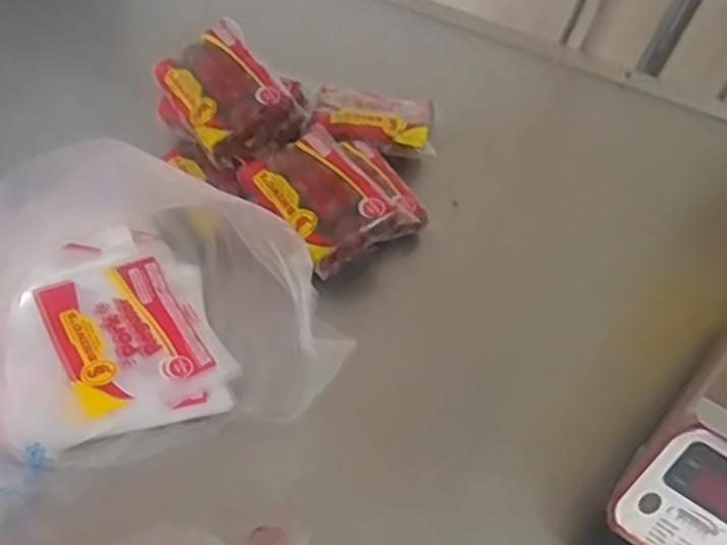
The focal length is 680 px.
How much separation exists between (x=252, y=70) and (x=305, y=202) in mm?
167

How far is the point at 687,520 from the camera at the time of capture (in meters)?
0.497

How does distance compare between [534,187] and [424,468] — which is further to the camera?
[534,187]

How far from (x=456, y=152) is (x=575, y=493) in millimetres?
441

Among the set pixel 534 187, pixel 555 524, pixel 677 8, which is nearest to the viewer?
pixel 555 524

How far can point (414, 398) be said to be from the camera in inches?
24.40

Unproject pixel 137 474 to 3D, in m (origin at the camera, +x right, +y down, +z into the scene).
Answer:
(-0.171, 0.154, 0.483)

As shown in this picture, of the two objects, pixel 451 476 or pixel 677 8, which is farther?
pixel 677 8

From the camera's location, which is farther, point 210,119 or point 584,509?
point 210,119

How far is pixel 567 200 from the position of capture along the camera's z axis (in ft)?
2.724

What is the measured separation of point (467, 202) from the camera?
2.604ft

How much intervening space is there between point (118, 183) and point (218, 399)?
18.8 cm

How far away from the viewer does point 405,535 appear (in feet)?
1.730

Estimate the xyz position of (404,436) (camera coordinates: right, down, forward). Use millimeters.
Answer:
(32, 142, 592)

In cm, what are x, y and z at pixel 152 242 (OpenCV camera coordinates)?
(-19.9, -2.8, 62.2)

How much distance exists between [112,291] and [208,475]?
0.633ft

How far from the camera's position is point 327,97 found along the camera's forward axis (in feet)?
2.752

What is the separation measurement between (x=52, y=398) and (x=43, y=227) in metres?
0.142

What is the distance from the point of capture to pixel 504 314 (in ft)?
2.353

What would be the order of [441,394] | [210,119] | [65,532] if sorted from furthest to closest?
[210,119]
[441,394]
[65,532]

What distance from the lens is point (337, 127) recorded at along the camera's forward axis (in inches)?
30.81

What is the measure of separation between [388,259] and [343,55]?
711 mm

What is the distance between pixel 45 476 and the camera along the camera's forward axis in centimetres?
45.6
